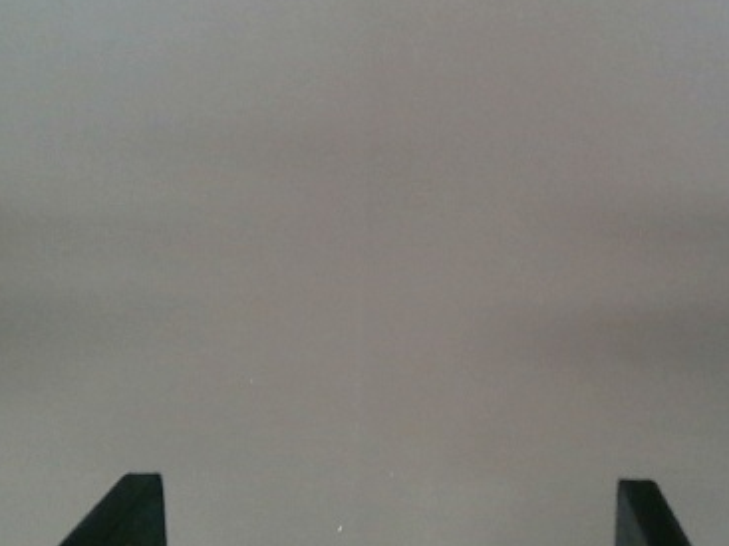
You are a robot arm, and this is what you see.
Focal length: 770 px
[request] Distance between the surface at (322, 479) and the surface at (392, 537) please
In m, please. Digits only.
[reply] 0.073
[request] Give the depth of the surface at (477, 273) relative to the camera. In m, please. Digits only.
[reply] 0.555
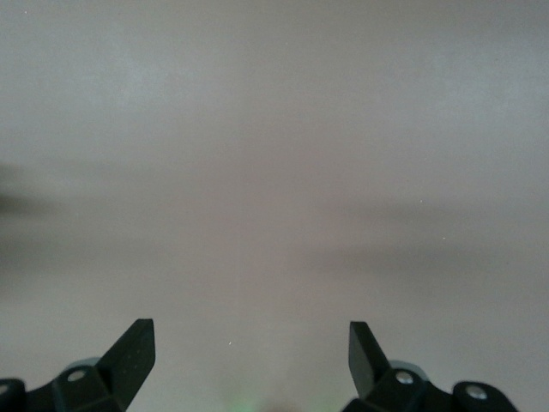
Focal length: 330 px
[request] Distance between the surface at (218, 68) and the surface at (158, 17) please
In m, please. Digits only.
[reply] 0.112
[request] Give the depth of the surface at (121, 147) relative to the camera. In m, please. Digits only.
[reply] 0.530
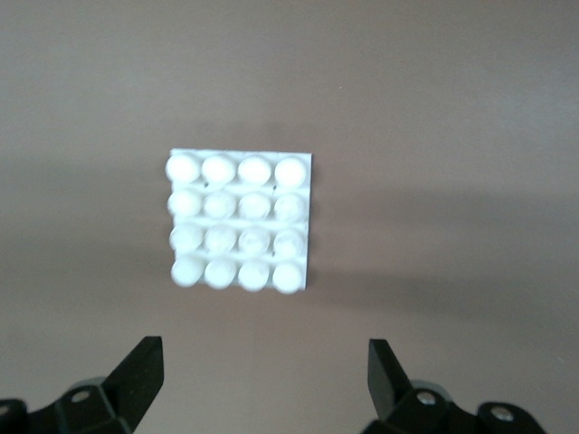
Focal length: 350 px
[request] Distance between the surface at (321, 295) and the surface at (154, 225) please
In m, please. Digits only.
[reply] 0.175
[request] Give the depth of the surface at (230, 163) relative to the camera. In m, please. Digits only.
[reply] 0.301
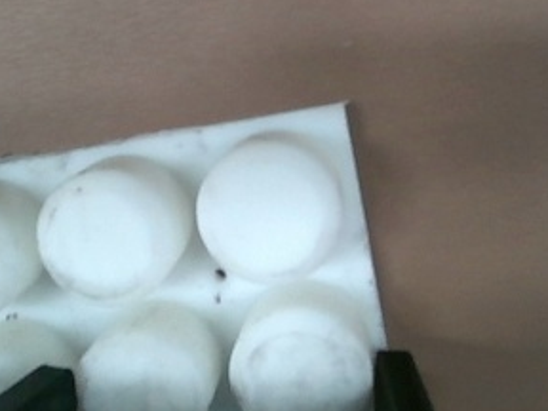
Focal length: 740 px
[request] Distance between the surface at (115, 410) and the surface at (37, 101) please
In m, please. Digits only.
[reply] 0.065
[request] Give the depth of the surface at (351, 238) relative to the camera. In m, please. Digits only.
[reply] 0.148
